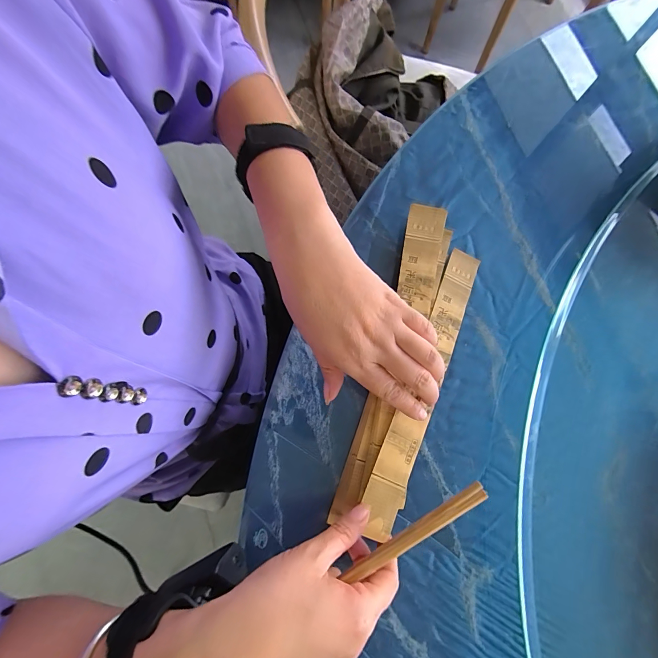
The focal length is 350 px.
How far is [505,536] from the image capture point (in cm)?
29.5

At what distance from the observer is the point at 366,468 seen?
0.932 feet

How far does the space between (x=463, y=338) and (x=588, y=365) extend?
11.8 cm

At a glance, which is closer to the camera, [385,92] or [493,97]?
[493,97]

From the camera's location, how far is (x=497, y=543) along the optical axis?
29.5 cm

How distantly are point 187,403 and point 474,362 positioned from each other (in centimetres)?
26.2

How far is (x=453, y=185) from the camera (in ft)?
1.179

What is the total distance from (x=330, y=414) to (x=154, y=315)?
16.8 centimetres

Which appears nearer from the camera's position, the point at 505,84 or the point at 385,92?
the point at 505,84

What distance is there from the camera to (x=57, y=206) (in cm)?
17.0

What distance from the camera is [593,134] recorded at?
1.196ft

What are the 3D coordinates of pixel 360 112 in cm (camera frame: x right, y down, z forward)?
(4.9, -34.2, 54.7)

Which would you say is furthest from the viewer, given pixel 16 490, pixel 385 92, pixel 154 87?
pixel 385 92

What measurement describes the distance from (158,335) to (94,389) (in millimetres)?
51

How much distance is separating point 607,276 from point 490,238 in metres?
0.108

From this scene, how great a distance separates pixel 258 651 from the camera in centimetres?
18.5

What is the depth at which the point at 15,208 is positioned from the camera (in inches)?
6.12

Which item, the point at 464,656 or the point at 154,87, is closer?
the point at 154,87

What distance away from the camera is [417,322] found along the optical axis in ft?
0.822

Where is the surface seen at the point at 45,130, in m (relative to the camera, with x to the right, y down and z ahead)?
(-0.143, -0.100, 0.174)

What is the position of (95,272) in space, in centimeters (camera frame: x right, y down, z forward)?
(-12.5, -3.0, 18.5)

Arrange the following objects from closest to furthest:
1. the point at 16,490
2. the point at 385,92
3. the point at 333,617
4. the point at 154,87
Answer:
the point at 16,490 → the point at 333,617 → the point at 154,87 → the point at 385,92

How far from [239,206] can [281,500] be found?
102.0 centimetres
